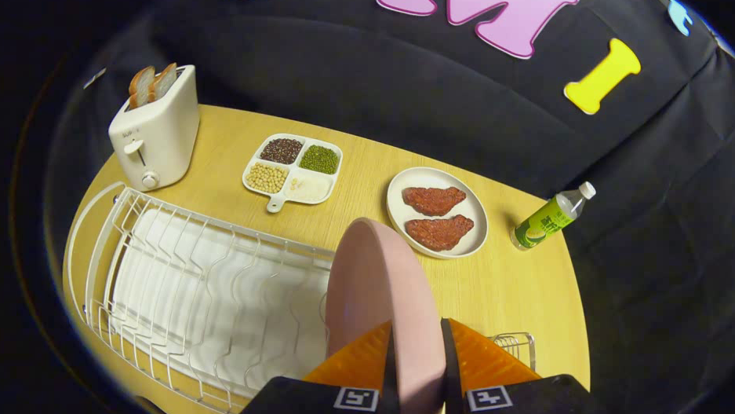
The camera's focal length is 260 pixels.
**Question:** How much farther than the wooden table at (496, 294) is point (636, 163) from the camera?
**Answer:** Seen from the camera, point (636, 163) lies further off than the wooden table at (496, 294) by about 12.3 cm.

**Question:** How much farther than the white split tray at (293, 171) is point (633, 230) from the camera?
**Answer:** Seen from the camera, point (633, 230) lies further off than the white split tray at (293, 171) by about 7.9 cm.

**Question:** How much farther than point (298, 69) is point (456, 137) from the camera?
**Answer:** Seen from the camera, point (456, 137) lies further off than point (298, 69) by about 14.1 cm.

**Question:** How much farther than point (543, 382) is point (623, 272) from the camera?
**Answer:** Seen from the camera, point (623, 272) lies further off than point (543, 382) by about 48.2 cm.

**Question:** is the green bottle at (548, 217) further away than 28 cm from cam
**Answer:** Yes

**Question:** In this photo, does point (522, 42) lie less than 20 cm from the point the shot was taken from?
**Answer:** No

